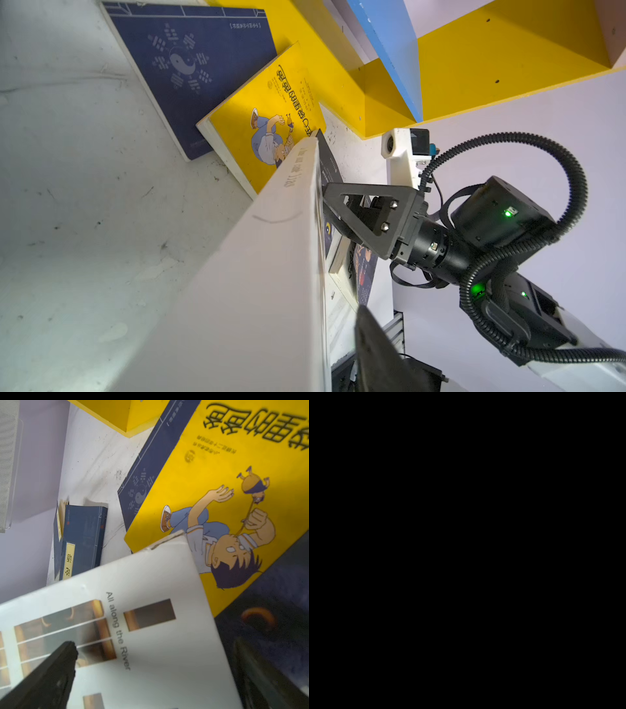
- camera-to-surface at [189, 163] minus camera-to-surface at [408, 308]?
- Around -453 millimeters, I think.
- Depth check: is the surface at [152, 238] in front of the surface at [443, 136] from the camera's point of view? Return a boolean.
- true
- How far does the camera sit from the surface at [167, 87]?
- Looks like 206 millimeters.
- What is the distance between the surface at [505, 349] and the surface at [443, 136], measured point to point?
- Around 581 millimeters, point to point.
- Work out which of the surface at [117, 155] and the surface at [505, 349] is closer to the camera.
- It's the surface at [117, 155].
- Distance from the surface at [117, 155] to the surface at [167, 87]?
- approx 73 millimeters
